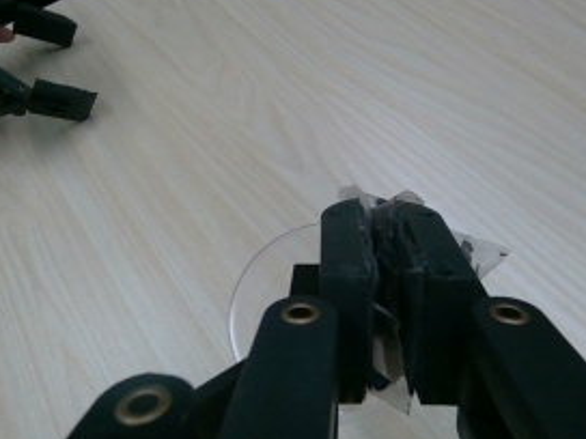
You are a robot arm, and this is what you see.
camera-to-spot at column 531, row 298 distance (centimeters): 24.3
camera-to-spot at column 384, row 412 distance (centimeters): 22.8
camera-to-spot at column 257, row 130 distance (centimeters): 33.0
camera-to-spot at column 503, row 323 distance (centimeters): 6.7
camera-to-spot at column 500, row 220 distance (centimeters): 26.8
camera-to-spot at column 164, row 381 distance (centimeters): 6.4
